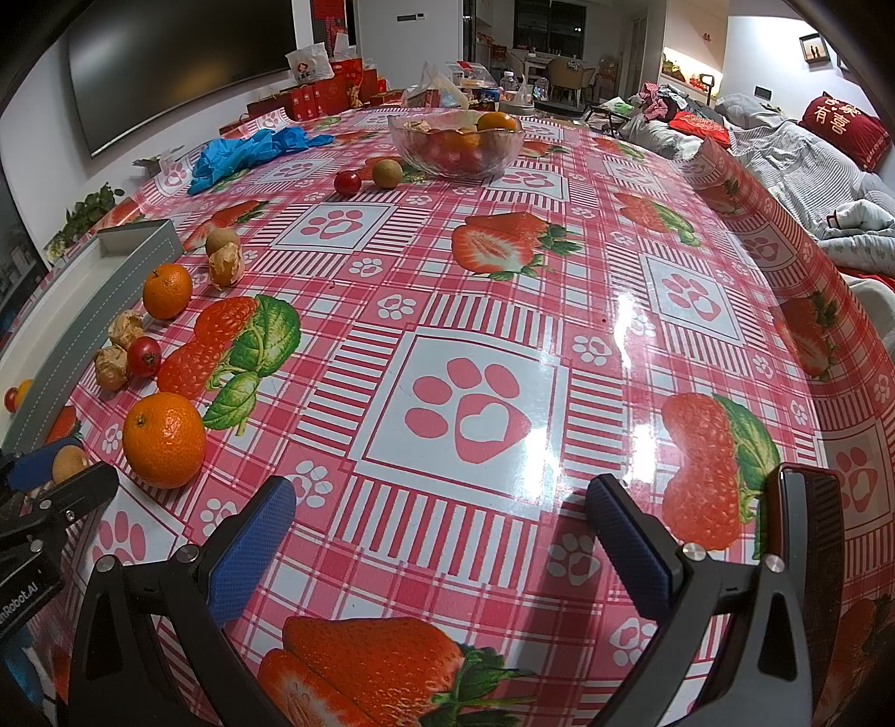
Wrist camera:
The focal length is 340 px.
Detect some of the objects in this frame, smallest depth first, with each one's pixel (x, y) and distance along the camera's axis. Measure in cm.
- husked physalis fruit: [164, 441]; 9.5 cm
- husked physalis fruit: [167, 291]; 15.6 cm
- husked physalis fruit: [226, 265]; 17.0 cm
- husked physalis fruit: [218, 237]; 18.6 cm
- red cherry tomato: [348, 183]; 23.8 cm
- clear glass bowl: [446, 151]; 24.0 cm
- husked physalis fruit: [491, 119]; 24.9 cm
- blue plastic bag: [221, 158]; 31.6 cm

